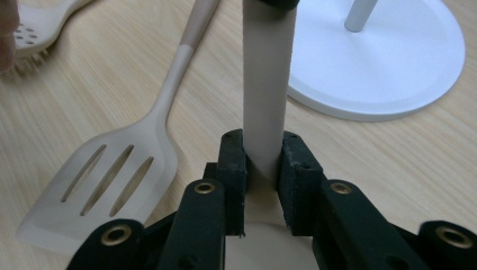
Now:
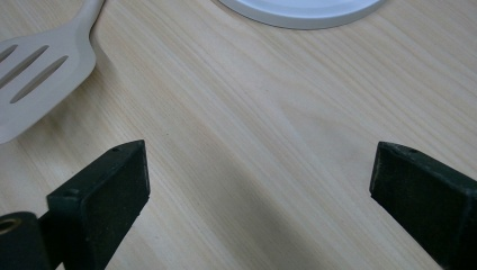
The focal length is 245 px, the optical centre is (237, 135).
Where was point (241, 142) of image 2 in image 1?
hidden
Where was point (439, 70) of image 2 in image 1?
out of view
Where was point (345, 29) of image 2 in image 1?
[409, 121]
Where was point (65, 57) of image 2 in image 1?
[151, 159]
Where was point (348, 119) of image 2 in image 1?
[425, 219]
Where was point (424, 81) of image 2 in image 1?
out of view
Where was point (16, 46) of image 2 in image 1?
[104, 147]
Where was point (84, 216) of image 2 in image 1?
on the gripper
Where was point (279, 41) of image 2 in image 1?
[346, 133]
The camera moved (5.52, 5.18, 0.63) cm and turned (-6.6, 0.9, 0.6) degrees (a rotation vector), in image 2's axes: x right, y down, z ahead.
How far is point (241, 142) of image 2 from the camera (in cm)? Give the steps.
Match in image 1: hidden, so can't triangulate
Depth ~ 17.7 cm
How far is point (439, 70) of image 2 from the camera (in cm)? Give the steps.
Match in image 1: out of view, so can't triangulate
Depth ~ 19.5 cm
